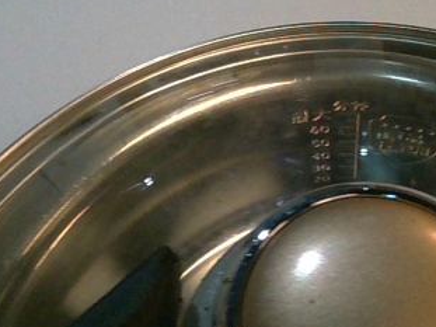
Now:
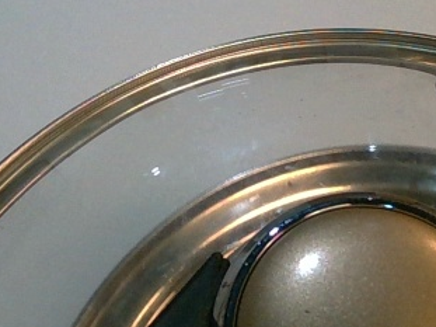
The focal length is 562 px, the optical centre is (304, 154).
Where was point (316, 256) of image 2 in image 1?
moved
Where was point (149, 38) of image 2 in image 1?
out of view
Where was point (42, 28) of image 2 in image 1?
out of view
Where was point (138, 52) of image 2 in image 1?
out of view
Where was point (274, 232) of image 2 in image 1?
moved
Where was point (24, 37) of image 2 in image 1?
out of view
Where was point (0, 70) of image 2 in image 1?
out of view
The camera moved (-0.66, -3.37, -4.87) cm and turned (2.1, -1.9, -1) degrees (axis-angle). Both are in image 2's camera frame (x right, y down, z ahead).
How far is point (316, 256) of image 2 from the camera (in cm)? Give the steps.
Match in image 1: it moved, so can't triangulate
Depth by eye ≈ 8.4 cm
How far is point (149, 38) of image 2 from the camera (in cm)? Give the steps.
Match in image 1: out of view, so can't triangulate
Depth by eye ≈ 51.2 cm
